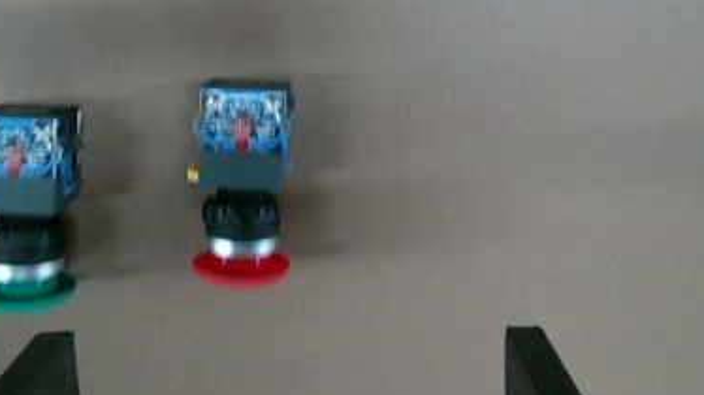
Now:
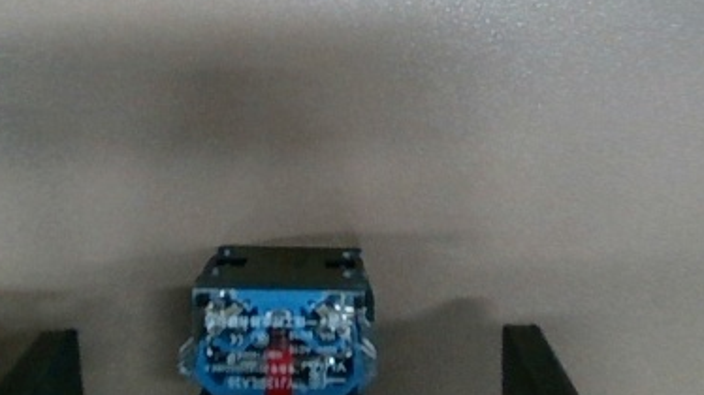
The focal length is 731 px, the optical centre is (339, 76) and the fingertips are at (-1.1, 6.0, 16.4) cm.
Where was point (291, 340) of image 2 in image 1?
[249, 116]
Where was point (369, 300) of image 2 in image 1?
[290, 99]
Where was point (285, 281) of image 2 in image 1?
[248, 86]
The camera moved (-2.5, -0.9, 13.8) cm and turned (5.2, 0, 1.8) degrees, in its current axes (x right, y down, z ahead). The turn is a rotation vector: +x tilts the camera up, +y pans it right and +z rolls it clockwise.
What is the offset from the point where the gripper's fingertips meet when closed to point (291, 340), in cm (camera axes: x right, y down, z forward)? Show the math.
Match in image 1: (249, 116)
Lens distortion: small
Without the rotation = (249, 116) rotated by (-5.2, 0, -1.8) degrees = (251, 186)
Disparity in y = 186 - 340 = -154 px
Pixels from centre = 186 - 76 = 110 px
Depth = (focal length · move down - pixels from centre · move ahead) / disparity = (731 · (-0.9) - 110 · 13.8) / (-154) = (-657.9 - 1518) / (-154) = -2175.9 / (-154) = 14.1 cm
Right of the camera = (x - centre x) · depth / focal length = (291 - 339) · 14.1 / 731 = -0.9 cm
Down from the camera = (y - centre y) · depth / focal length = (340 - 76) · 14.1 / 731 = 5.1 cm
From the fingertips = (right, down, depth) - fingertips = (-0.9, 5.1, 14.1) - (-1.1, 6.0, 16.4) = (0.2, -0.9, -2.3) cm
Between the fingers? maybe
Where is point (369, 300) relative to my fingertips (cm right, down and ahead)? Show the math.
Match in image 1: (290, 99)
Lens distortion: small
Without the rotation = (290, 99) rotated by (-5.2, 0, -1.8) degrees = (291, 167)
Disparity in y = 167 - 300 = -133 px
Pixels from centre = 167 - 76 = 91 px
Depth = (focal length · move down - pixels from centre · move ahead) / disparity = (731 · (-0.9) - 91 · 13.8) / (-133) = (-657.9 - 1255.8) / (-133) = -1913.7 / (-133) = 14.4 cm
Right of the camera = (x - centre x) · depth / focal length = (369 - 339) · 14.4 / 731 = 0.6 cm
Down from the camera = (y - centre y) · depth / focal length = (300 - 76) · 14.4 / 731 = 4.4 cm
From the fingertips = (right, down, depth) - fingertips = (0.6, 4.4, 14.4) - (-1.1, 6.0, 16.4) = (1.7, -1.6, -2.0) cm
Between the fingers? maybe
